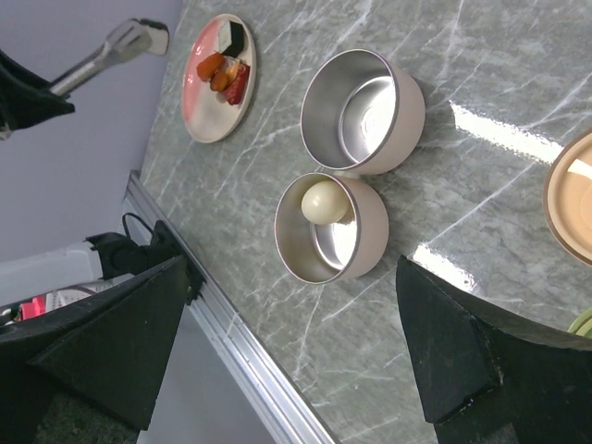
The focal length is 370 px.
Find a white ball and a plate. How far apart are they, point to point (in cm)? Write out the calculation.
White ball: at (326, 201), depth: about 39.7 cm
Plate: at (210, 119), depth: about 62.0 cm
Gap in the image plane: about 23.7 cm
Depth gap = 62.0 - 39.7 = 22.3 cm
Distance = sqrt(gap in the image plane^2 + depth gap^2) = sqrt(23.7^2 + 22.3^2) = 32.5 cm
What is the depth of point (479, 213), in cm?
32.4
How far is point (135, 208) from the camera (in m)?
0.85
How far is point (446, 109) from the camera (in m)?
0.35
